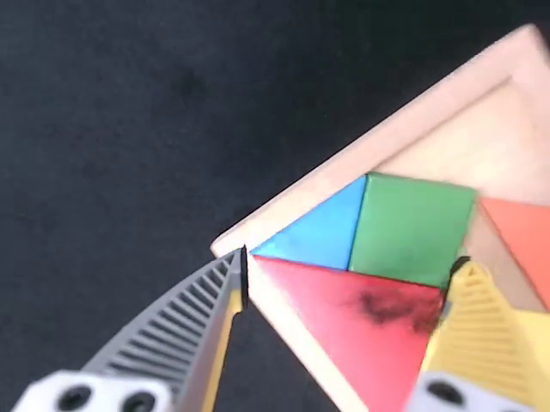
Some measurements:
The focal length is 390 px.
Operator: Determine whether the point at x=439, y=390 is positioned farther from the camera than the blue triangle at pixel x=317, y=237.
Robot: Nope.
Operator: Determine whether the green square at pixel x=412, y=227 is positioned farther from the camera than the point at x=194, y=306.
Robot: Yep.
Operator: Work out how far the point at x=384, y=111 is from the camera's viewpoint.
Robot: Looks like 0.125 m.
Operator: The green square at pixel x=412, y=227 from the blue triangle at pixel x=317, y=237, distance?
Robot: ~0.031 m
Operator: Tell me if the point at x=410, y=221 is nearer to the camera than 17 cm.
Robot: Yep.
